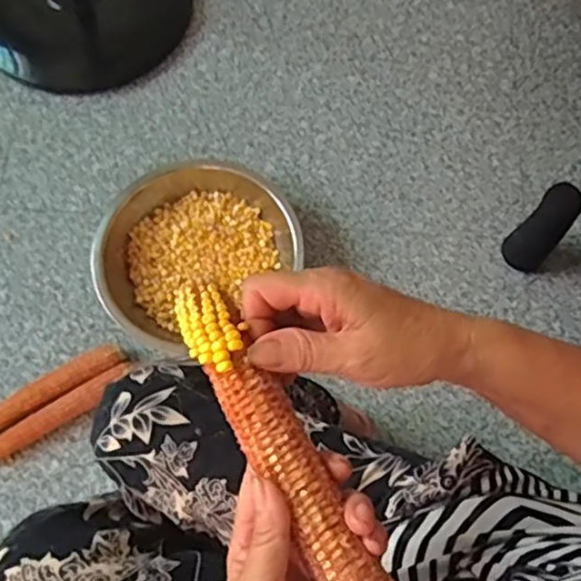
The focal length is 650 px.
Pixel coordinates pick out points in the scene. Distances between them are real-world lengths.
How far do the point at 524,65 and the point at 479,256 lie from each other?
376 millimetres

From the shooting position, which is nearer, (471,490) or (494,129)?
(471,490)

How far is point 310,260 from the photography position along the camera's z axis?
3.178ft

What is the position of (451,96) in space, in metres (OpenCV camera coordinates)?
(0.271, -0.326, 1.074)

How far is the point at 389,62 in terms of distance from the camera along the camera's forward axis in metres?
1.087

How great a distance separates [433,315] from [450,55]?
2.960 feet

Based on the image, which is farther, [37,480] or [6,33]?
[6,33]

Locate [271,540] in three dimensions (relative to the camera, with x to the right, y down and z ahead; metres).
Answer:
(-0.009, 0.115, 0.299)

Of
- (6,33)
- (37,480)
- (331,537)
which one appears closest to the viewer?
(331,537)

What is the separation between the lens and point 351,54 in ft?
3.588

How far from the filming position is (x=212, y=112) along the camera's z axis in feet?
3.449

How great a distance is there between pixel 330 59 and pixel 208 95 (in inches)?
8.51

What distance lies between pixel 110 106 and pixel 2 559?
0.754 m

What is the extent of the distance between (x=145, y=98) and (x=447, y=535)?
2.865 feet

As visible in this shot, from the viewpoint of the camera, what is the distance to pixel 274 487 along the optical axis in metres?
0.308

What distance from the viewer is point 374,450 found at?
477 millimetres

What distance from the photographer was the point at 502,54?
110.3 cm

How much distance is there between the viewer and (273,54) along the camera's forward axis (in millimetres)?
1092

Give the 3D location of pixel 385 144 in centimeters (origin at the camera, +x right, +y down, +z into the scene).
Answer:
(15.3, -23.7, 103.9)

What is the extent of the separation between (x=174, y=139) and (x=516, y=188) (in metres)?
0.553

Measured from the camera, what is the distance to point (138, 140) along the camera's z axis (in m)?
1.031

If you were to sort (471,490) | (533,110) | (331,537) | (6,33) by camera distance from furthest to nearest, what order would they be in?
1. (6,33)
2. (533,110)
3. (471,490)
4. (331,537)

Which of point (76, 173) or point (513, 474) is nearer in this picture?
point (513, 474)
